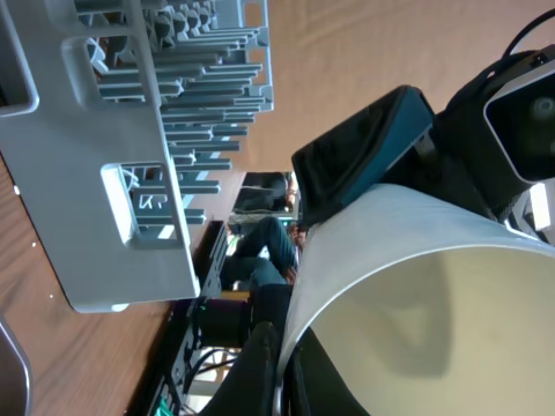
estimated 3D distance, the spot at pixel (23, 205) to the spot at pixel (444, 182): 9.8 inches
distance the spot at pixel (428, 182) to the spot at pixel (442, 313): 2.9 inches
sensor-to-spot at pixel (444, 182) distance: 6.7 inches
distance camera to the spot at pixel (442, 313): 4.7 inches
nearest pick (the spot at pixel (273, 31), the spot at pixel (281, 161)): the spot at pixel (273, 31)
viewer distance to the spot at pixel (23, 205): 9.4 inches
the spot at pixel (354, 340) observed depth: 4.8 inches
